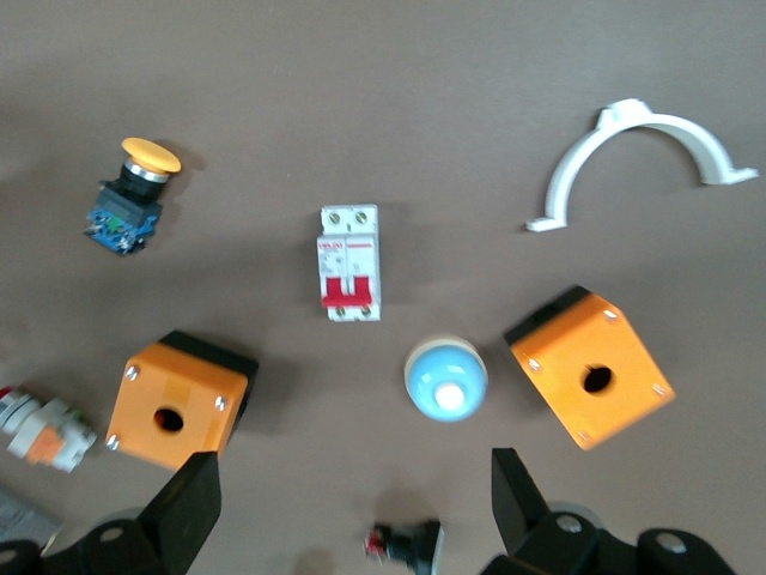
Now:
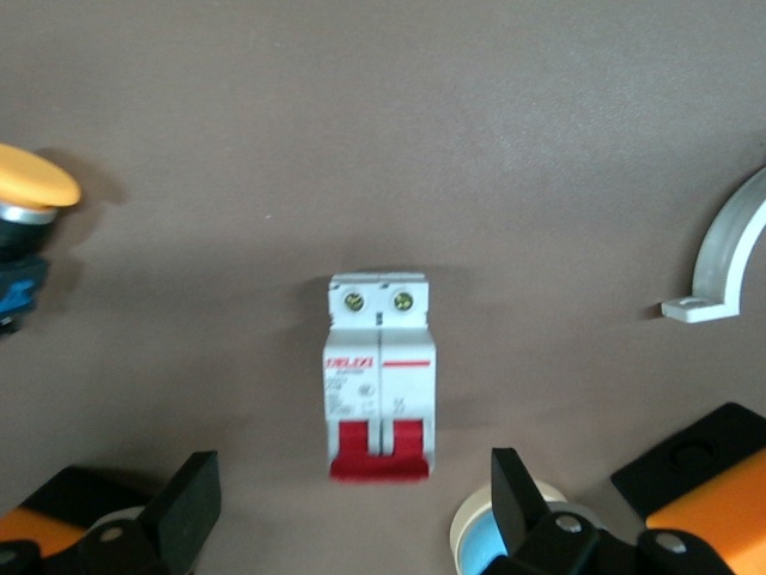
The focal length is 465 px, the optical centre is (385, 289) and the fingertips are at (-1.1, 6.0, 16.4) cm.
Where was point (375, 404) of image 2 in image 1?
[344, 268]
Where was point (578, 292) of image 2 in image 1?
[475, 216]
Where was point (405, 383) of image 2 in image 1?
[359, 256]
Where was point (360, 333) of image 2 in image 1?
[338, 234]
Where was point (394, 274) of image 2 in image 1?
[358, 205]
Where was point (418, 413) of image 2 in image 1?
[366, 272]
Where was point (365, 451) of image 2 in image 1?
[340, 292]
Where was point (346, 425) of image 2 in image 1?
[330, 279]
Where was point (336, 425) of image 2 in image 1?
[325, 279]
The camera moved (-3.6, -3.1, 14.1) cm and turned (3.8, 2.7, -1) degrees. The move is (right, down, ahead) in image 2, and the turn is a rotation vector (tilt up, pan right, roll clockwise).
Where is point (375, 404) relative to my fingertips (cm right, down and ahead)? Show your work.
Same point in image 1: (344, 268)
Lens distortion: small
Without the rotation = (344, 268) rotated by (-3.8, -2.7, 1) degrees = (322, 298)
Shift in y = 298 − 404 = -106 px
Pixels from centre = 298 − 289 = 9 px
Depth = (focal length × move down − pixels from centre × move ahead) / shift = (465 × (-3.1) − 9 × 14.1) / (-106) = (-1441.5 − 126.9) / (-106) = -1568.4 / (-106) = 14.8 cm
Right of the camera = (x − centre x) × depth / focal length = (375 − 385) × 14.8 / 465 = -0.3 cm
Down from the camera = (y − centre y) × depth / focal length = (404 − 289) × 14.8 / 465 = 3.7 cm
Offset = (right, down, depth) − fingertips = (-0.3, 3.7, 14.8) − (-1.1, 6.0, 16.4) = (0.8, -2.3, -1.6) cm
Between the fingers? no
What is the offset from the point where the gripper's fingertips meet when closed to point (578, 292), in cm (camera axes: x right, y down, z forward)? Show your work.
Same point in image 1: (475, 216)
Lens distortion: small
Without the rotation = (475, 216) rotated by (-3.8, -2.7, 1) degrees = (453, 249)
Shift in x = 453 − 578 = -125 px
Pixels from centre = 453 − 385 = 68 px
Depth = (focal length × move right − pixels from centre × move ahead) / shift = (465 × (-3.6) − 68 × 14.1) / (-125) = (-1674 − 958.8) / (-125) = -2632.8 / (-125) = 21.1 cm
Right of the camera = (x − centre x) × depth / focal length = (578 − 385) × 21.1 / 465 = 8.8 cm
Down from the camera = (y − centre y) × depth / focal length = (292 − 289) × 21.1 / 465 = 0.1 cm
Offset = (right, down, depth) − fingertips = (8.8, 0.1, 21.1) − (-1.1, 6.0, 16.4) = (9.9, -5.9, 4.7) cm
Between the fingers? no
